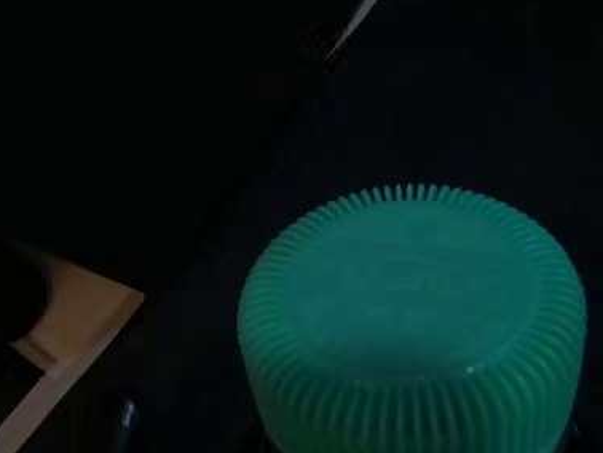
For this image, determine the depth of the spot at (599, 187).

around 60 cm

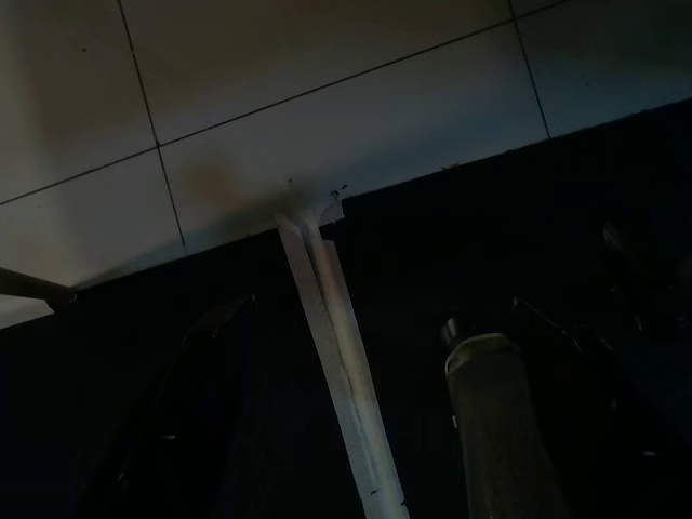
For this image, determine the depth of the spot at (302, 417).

around 64 cm

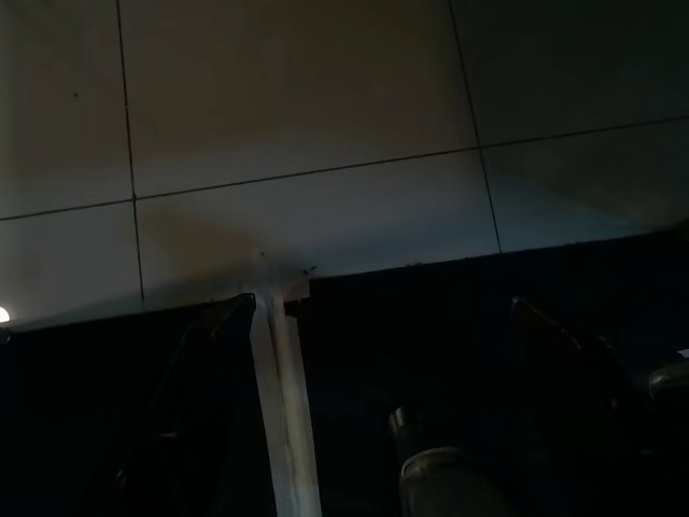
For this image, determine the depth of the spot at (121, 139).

around 71 cm

